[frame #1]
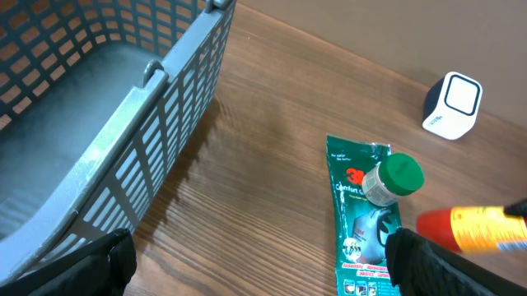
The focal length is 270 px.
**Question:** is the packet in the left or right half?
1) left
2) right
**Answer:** 2

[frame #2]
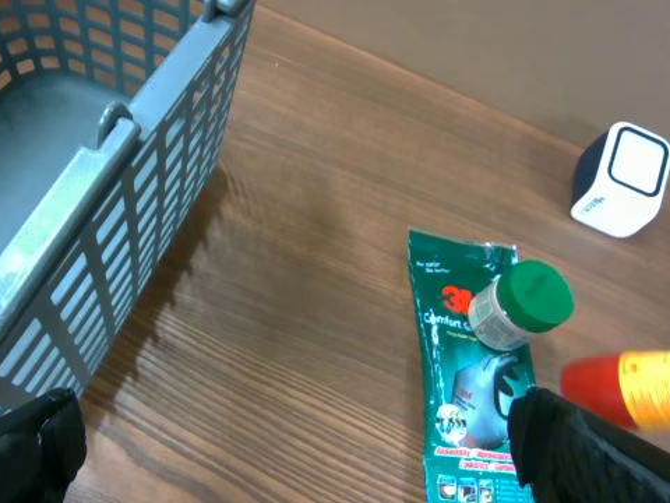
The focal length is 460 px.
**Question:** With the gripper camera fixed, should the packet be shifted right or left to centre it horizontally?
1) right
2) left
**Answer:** 2

